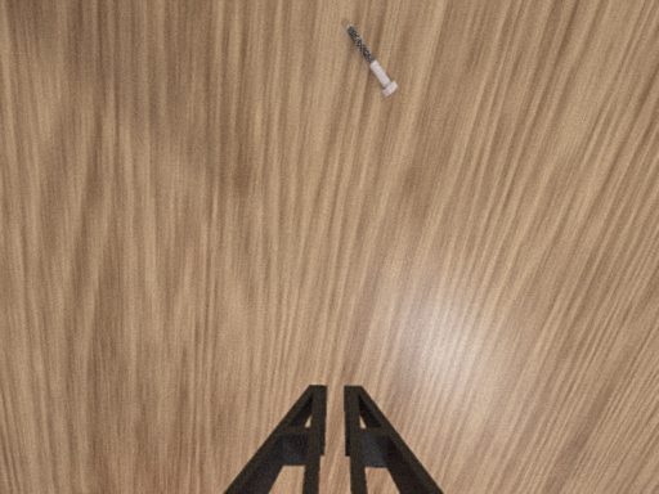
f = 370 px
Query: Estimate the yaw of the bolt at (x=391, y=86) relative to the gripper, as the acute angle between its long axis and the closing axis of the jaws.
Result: about 51 deg
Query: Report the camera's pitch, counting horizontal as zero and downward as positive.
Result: about 69 deg
